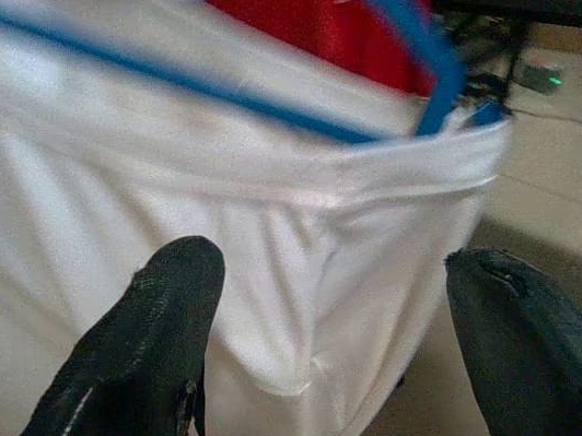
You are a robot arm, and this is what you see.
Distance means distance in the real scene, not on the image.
Euclidean pixel (473, 291)–pixel (153, 370): 0.06 m
range to pixel (477, 330): 0.09 m
pixel (480, 289) depth: 0.08 m
pixel (473, 291) camera depth: 0.09 m
viewer distance to pixel (188, 407): 0.07 m
pixel (155, 381) observed depth: 0.06 m
estimated depth of pixel (153, 370): 0.06 m
pixel (155, 381) ↔ pixel (109, 327) distance: 0.01 m
